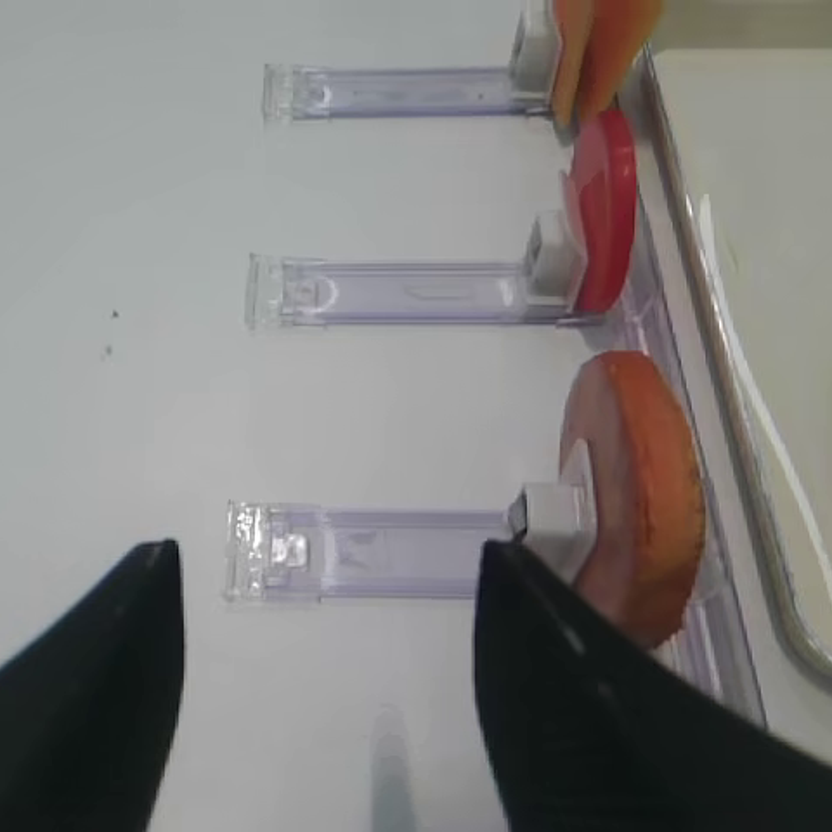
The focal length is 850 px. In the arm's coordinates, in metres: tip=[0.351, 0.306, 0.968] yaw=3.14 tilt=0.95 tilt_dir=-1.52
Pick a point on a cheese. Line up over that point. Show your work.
Cheese: pixel (597, 42)
Spot straight below the gripper: (363, 779)
Error right in the image ≈ 0.120 m
Error up in the image ≈ 0.301 m
Image right, in the arm's axes = (cos(yaw), sin(yaw)) = (cos(3.14), sin(3.14)) = (-1.000, 0.002)
Image up, in the arm's axes = (-sin(yaw), cos(yaw)) = (-0.002, -1.000)
Move = error right * image right + error up * image up = 0.120 * (-1.000, 0.002) + 0.301 * (-0.002, -1.000) = (-0.121, -0.301) m
Target = tip + move = (0.351, 0.306) + (-0.121, -0.301) = (0.230, 0.005) m
Distance to move = sqrt((-0.121)^2 + (-0.301)^2) = 0.324 m
Already lined up (within 0.02 m)? 0.324 >= 0.02, so no
